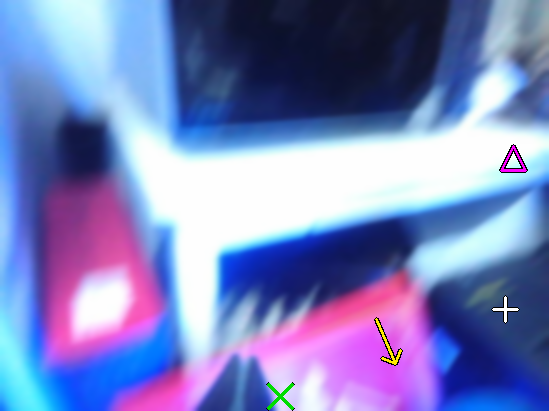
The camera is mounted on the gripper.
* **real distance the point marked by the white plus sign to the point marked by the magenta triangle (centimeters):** 23
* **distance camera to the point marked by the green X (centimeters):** 47
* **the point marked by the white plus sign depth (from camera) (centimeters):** 58
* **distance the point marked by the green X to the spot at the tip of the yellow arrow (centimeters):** 17
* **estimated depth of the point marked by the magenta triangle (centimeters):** 58
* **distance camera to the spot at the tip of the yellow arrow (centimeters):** 54
